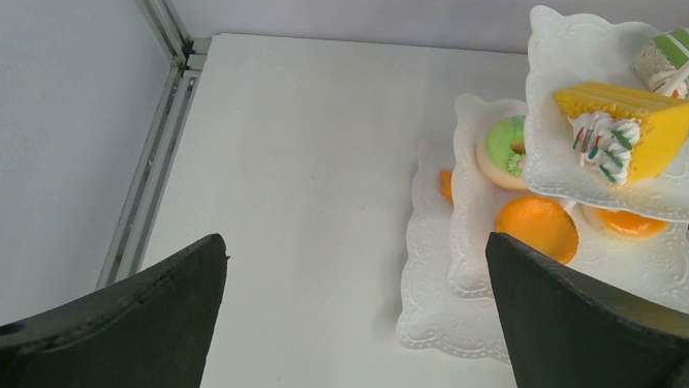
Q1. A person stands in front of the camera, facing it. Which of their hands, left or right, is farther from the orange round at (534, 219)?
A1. Right.

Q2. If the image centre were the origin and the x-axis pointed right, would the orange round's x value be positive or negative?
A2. Positive.

